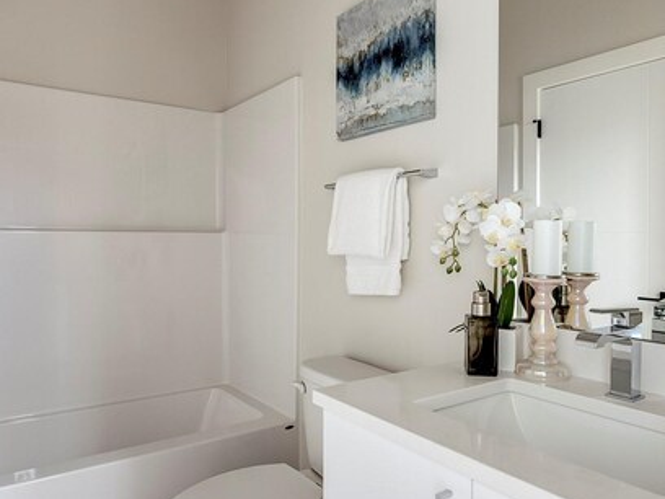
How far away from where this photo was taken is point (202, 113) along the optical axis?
9.17 feet

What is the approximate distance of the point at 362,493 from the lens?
1.03m

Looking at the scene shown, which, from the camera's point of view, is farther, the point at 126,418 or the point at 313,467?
the point at 126,418

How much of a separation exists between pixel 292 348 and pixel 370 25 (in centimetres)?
127

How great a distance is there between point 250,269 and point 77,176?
903mm

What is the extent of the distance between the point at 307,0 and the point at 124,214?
51.3 inches

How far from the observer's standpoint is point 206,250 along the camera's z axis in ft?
9.07

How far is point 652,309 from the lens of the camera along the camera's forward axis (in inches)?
43.8

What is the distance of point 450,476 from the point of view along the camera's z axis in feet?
2.75

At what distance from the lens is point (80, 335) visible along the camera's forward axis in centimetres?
242

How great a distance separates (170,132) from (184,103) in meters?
0.19

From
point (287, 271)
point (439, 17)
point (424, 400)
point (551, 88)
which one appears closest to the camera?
point (424, 400)

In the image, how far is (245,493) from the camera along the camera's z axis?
1577 mm

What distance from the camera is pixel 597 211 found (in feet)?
3.98

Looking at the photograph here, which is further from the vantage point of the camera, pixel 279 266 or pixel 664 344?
pixel 279 266

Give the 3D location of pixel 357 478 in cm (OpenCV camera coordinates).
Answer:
(5, 45, 104)

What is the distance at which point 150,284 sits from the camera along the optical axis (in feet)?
8.53

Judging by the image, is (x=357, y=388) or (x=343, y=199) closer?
(x=357, y=388)

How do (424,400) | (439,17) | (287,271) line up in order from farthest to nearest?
(287,271) → (439,17) → (424,400)

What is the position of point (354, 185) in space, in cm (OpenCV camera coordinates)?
(7, -21, 172)

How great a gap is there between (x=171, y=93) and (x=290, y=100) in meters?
0.86

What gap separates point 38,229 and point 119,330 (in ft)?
1.92

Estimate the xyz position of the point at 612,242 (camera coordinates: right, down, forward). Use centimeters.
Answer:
(62, -2, 119)
